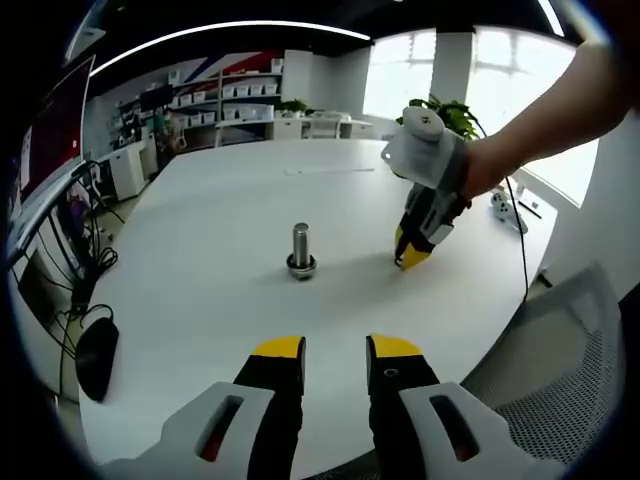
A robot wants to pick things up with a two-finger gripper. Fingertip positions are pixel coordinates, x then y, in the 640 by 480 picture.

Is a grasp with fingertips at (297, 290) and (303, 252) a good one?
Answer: No

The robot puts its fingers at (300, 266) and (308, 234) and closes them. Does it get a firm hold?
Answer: Yes

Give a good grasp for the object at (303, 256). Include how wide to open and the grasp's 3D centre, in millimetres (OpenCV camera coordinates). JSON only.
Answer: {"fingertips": [[287, 245], [316, 253]], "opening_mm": 38, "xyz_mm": [-36, 7, 247]}

